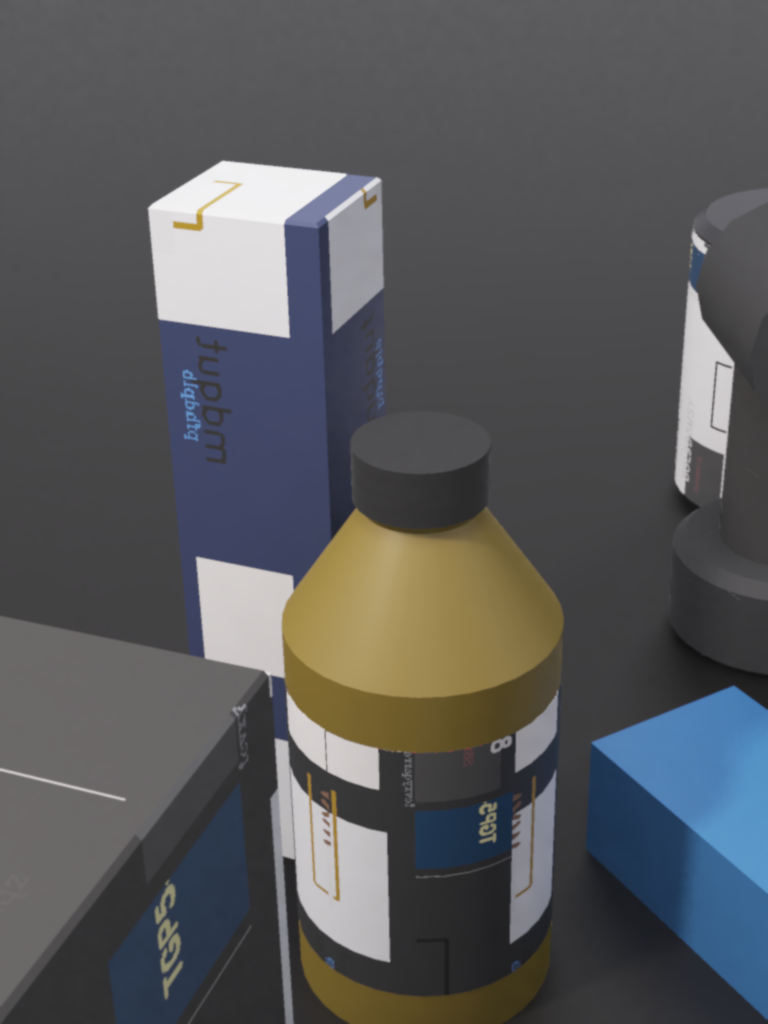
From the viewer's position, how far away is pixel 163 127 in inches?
43.08

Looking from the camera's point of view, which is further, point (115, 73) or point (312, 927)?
point (115, 73)

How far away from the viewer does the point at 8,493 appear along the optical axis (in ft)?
2.096

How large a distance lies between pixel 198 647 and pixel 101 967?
0.233m

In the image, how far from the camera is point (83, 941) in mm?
187

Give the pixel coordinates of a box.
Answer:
(265, 393)

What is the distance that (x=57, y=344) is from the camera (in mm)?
769

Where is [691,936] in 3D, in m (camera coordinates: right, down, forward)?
(0.078, 0.108, 0.413)

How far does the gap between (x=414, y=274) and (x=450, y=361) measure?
0.372ft

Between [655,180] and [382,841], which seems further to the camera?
[655,180]

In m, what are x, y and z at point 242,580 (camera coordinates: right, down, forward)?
(-0.035, 0.017, 0.408)

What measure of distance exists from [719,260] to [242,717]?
0.320 metres

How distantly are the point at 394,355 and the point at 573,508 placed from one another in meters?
0.163

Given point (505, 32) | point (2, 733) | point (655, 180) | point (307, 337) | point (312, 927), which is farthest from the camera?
point (505, 32)

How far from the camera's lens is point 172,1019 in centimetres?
21.5

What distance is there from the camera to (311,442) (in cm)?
38.0

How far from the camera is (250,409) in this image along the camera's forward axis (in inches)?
15.06

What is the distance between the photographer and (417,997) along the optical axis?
0.382 metres
